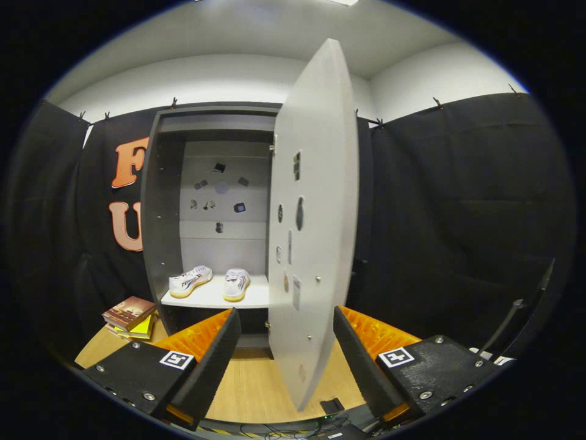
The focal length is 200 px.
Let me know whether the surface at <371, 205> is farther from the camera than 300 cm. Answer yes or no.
No.

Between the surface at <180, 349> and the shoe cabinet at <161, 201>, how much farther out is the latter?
The shoe cabinet at <161, 201> is 43.7 cm farther back.

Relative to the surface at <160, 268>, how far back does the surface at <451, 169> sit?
By about 20.4 cm.

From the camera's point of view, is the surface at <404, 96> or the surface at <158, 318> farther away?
The surface at <404, 96> is further.

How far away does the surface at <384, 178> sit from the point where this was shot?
Around 110.2 cm.

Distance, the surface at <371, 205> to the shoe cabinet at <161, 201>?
About 110.6 cm apart.

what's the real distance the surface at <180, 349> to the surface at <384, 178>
They're about 125.5 cm apart.

